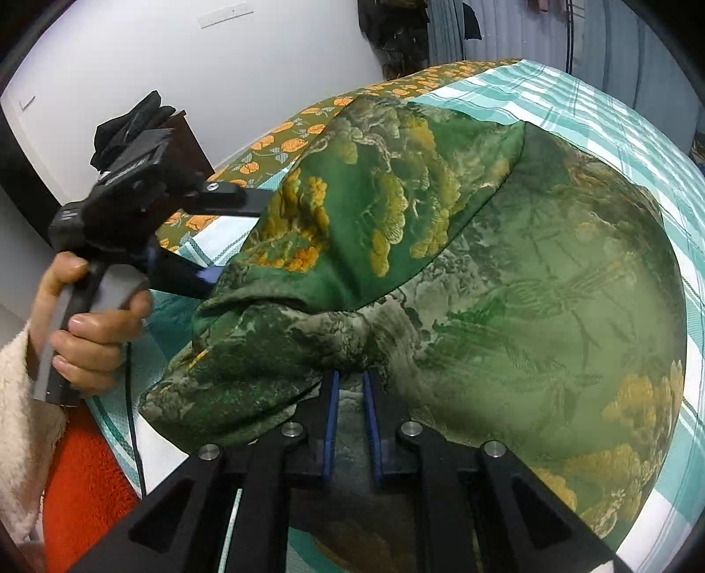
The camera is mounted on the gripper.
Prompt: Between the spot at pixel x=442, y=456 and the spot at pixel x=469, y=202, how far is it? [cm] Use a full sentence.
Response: The segment joining the spot at pixel x=469, y=202 and the spot at pixel x=442, y=456 has a length of 13 cm.

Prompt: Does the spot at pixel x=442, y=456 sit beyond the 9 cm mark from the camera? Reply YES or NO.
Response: NO.

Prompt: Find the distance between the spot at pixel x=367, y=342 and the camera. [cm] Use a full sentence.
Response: Relative to the camera, the spot at pixel x=367, y=342 sits at a depth of 12 cm.

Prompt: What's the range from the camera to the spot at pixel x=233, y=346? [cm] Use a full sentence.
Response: The distance between the lens and the spot at pixel x=233, y=346 is 11 cm.

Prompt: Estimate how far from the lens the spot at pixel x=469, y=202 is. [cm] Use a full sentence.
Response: The depth of the spot at pixel x=469, y=202 is 14 cm.

